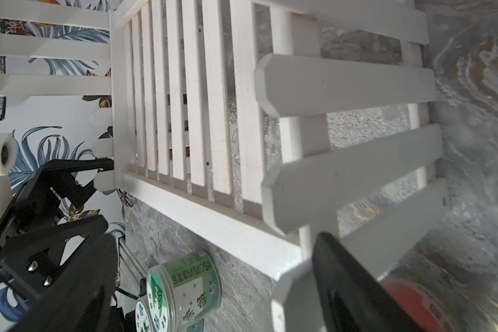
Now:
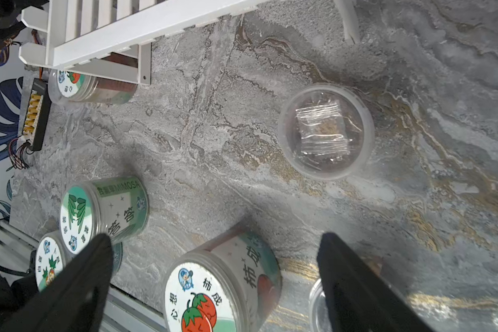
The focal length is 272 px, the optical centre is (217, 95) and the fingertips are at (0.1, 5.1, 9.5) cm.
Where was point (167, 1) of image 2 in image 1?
[191, 203]
